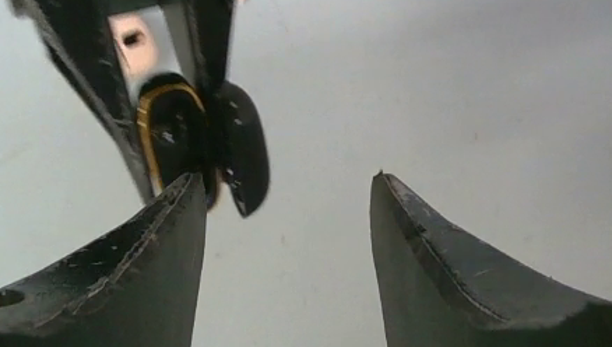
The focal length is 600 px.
Give me the depth of the spot at x=183, y=181.

136mm

Would you say the spot at x=419, y=126 lies more than 200mm from where the camera is? True or false?

true

I want to know how far the spot at x=512, y=220 is from the camera.

573mm

Check which of the spot at x=431, y=6 and the spot at x=172, y=307 is farther from the camera.

the spot at x=431, y=6

